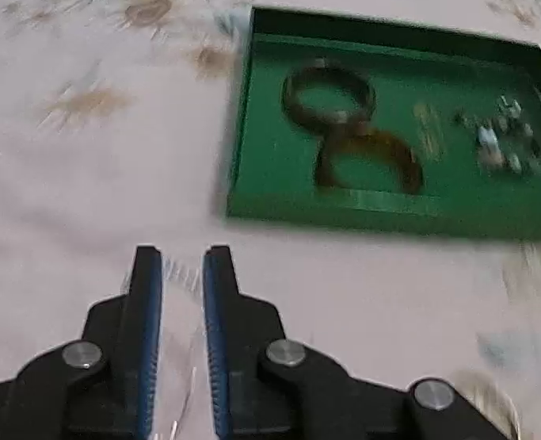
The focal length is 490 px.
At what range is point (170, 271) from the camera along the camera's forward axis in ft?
0.911

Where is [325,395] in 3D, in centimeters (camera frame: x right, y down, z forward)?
(0.9, 2.8, 7.4)

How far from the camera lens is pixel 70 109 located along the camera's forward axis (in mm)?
349

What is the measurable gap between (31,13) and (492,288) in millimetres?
492

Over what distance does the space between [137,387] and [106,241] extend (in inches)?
8.86

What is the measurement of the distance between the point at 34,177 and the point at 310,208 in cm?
18.7

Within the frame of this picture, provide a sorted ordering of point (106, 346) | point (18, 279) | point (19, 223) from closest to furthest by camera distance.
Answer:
point (106, 346) < point (18, 279) < point (19, 223)

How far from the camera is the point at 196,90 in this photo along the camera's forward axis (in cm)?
37.4

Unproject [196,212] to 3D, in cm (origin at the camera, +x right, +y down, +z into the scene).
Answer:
(-4.6, -0.5, 30.4)

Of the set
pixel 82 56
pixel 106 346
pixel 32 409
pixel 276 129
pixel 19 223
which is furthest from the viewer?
pixel 82 56

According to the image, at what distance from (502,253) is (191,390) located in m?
0.215

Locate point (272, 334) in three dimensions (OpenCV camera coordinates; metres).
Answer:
(0.001, 0.022, 0.092)

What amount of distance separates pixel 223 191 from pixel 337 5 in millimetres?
281

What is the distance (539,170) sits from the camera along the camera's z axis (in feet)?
1.149

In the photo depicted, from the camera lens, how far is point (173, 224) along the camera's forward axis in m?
0.297

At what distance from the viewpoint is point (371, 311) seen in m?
0.275

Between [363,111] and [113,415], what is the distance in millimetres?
326

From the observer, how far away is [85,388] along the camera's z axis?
7.2 centimetres

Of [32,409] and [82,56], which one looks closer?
[32,409]

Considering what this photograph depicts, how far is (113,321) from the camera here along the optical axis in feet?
0.294

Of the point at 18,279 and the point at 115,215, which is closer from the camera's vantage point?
the point at 18,279

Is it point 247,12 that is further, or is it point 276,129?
point 247,12

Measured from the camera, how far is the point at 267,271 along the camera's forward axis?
284 mm
